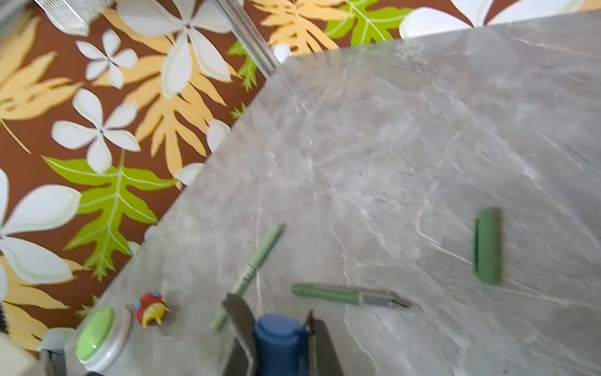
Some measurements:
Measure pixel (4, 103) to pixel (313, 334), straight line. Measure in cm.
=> 64.4 centimeters
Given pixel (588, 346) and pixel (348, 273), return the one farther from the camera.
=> Pixel (348, 273)
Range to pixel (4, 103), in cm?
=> 47.8 centimeters
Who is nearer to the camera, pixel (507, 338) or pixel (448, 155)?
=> Pixel (507, 338)
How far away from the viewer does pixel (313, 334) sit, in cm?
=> 9.0 centimeters
